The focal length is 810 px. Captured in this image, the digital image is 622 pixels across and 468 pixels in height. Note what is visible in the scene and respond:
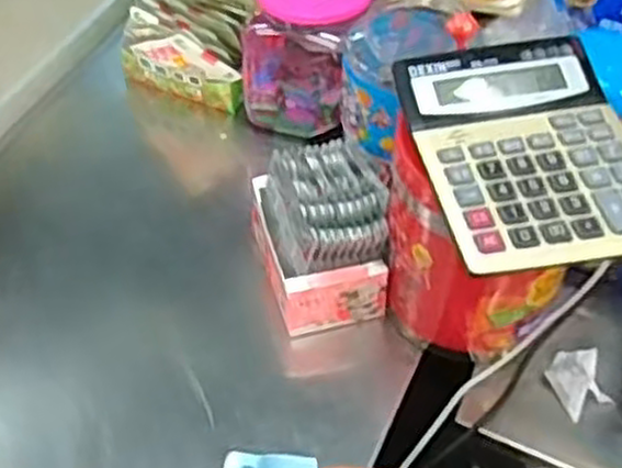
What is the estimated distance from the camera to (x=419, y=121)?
61.4 cm

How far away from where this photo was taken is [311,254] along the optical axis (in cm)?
69.6

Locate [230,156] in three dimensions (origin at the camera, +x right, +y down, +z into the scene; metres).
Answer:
(-0.101, -0.096, 0.997)

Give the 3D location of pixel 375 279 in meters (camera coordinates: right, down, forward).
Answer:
(0.052, 0.038, 0.721)

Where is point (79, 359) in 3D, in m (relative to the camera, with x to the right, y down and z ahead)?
(-0.212, 0.114, 0.726)

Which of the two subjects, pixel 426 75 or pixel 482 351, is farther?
pixel 482 351

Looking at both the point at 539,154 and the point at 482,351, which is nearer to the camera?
the point at 539,154

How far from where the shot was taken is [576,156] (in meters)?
0.595

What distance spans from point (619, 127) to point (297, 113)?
360 mm

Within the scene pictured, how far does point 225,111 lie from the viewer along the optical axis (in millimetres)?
948

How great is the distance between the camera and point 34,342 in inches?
29.27

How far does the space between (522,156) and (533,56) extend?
100mm

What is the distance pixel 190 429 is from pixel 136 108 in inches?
18.71

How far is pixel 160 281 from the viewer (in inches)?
29.87

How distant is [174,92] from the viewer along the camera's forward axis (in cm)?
96.2

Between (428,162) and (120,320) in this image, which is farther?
(120,320)

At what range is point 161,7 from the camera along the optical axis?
89.3 cm

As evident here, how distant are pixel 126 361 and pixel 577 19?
52.8 centimetres

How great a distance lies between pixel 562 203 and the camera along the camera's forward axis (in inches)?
22.49

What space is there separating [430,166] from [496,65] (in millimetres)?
111
